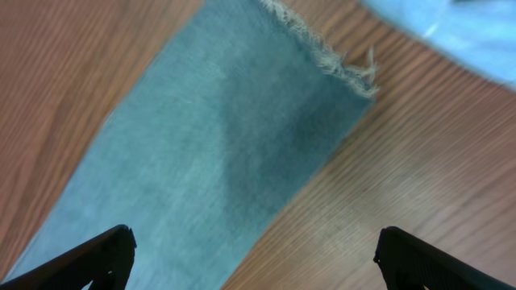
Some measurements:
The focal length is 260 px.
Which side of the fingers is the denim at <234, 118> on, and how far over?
Roughly 1.8 cm left.

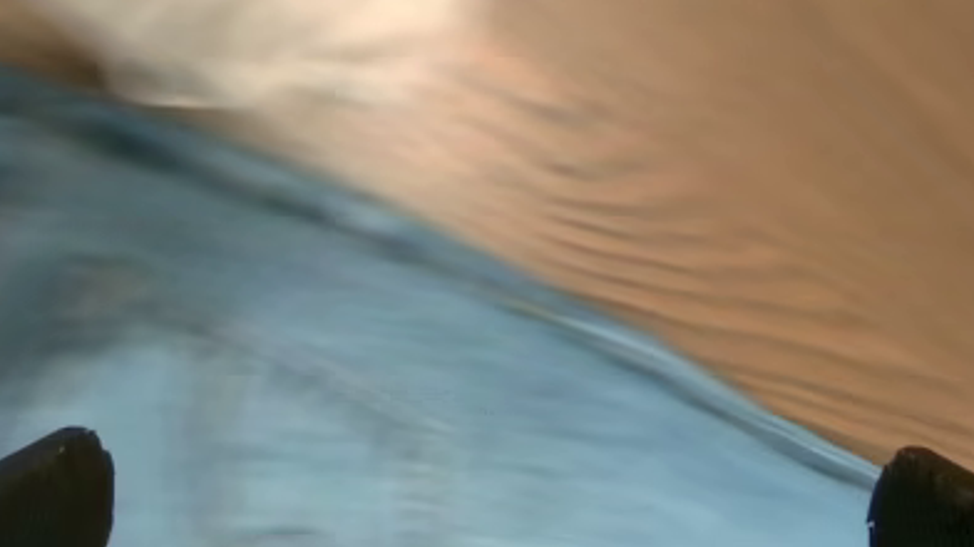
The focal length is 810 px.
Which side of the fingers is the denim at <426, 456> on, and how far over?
Roughly 2.4 cm left.

